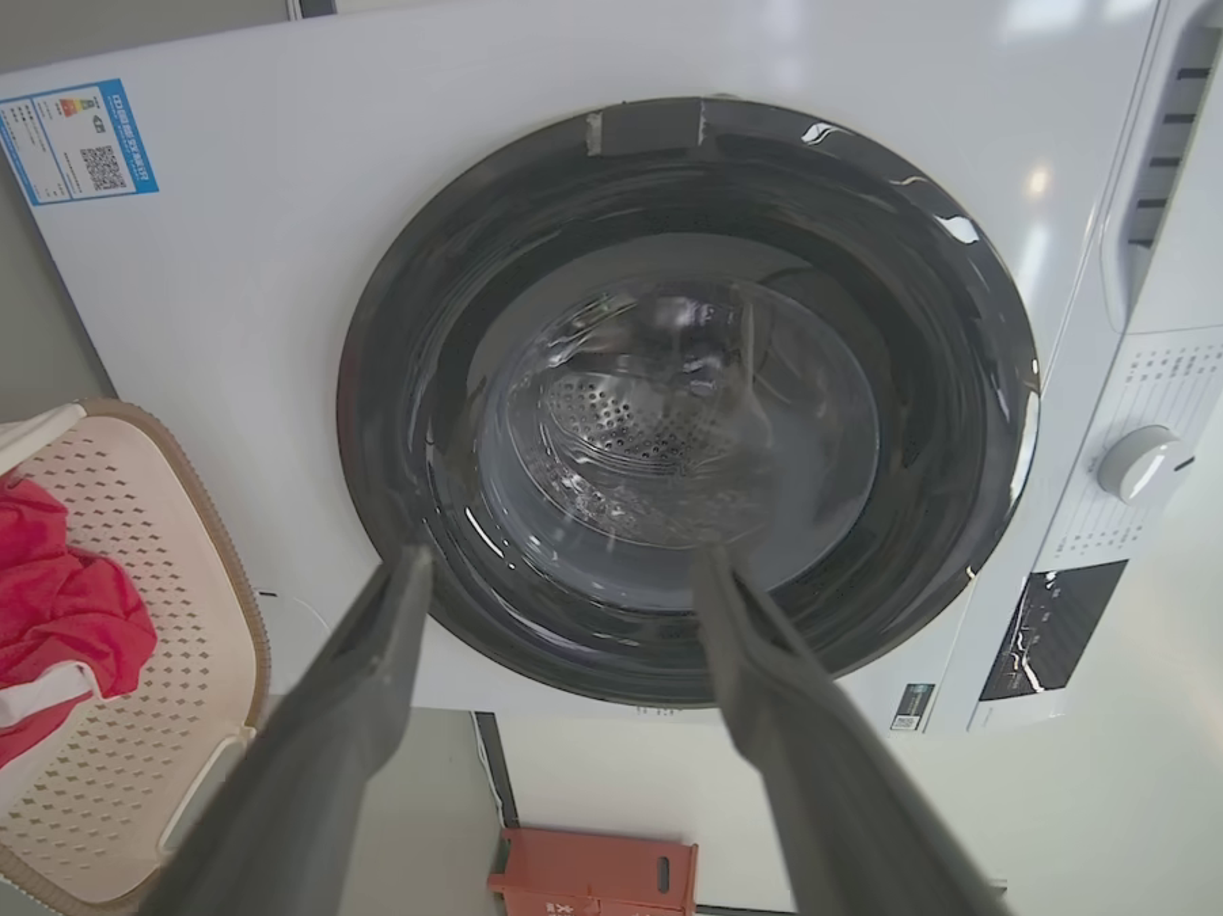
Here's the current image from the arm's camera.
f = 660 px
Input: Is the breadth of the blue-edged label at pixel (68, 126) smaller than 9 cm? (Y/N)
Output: Y
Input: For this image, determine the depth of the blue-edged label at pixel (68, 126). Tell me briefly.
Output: About 42.4 cm from the camera.
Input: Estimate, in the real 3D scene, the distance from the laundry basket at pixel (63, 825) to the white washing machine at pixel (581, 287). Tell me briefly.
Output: Best guess: 51.1 cm.
